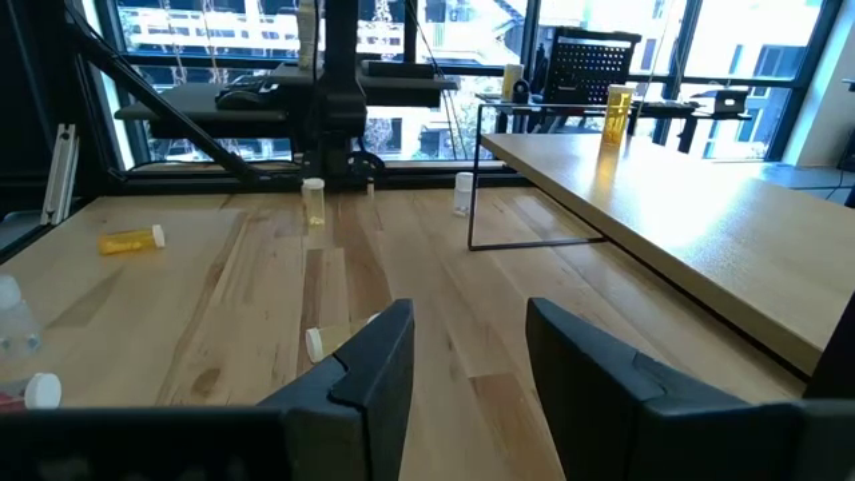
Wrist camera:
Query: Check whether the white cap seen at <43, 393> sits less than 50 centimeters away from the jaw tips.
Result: yes
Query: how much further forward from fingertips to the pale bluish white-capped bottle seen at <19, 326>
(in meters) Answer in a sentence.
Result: The fingertips would draw even with the pale bluish white-capped bottle seen at <19, 326> after a forward move of 0.187 meters.
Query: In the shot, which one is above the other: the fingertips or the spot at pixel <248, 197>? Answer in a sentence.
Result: The spot at pixel <248, 197> appears above the fingertips in the shot.
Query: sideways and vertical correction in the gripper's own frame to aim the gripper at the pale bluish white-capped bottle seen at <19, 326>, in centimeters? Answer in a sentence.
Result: The alignment correction needed for the pale bluish white-capped bottle seen at <19, 326> in the gripper's own frame is 33.0 centimeters left and 12.0 centimeters down.
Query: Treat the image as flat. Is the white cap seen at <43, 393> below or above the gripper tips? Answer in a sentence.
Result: The white cap seen at <43, 393> appears below the gripper tips in the image.
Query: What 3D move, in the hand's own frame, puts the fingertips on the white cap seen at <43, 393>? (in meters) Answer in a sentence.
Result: Using the gripper's own axes, the move from the fingertips to the white cap seen at <43, 393> is 0.270 meters left, 0.137 meters down and 0.132 meters forward.
